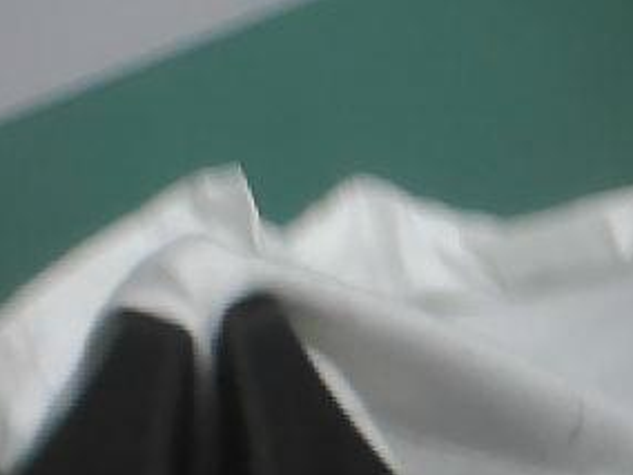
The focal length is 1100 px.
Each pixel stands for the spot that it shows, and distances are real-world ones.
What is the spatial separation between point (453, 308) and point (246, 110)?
0.684ft

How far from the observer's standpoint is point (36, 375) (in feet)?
2.066

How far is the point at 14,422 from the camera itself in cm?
61.0

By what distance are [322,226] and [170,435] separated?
60.4cm

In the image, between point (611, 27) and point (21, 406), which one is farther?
point (611, 27)

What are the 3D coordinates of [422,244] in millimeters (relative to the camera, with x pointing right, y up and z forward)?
(64, -3, 689)

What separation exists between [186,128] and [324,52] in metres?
0.125

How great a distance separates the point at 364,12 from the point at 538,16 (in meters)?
0.129

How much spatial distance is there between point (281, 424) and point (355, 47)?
73.3 cm

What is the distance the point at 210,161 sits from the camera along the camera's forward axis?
0.735m

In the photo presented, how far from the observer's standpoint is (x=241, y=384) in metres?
0.098

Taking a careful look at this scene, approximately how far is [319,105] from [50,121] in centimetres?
18.9

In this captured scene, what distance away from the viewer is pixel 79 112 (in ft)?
2.487

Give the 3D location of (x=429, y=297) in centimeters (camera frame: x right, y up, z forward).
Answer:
(6.4, -3.4, 66.1)

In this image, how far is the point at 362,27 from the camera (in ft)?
2.694

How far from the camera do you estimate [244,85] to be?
77.9 centimetres

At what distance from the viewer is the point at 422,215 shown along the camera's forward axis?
70.2cm

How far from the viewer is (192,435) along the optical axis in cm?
11.0

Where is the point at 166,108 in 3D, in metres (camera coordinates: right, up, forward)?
(-0.105, 0.090, 0.764)
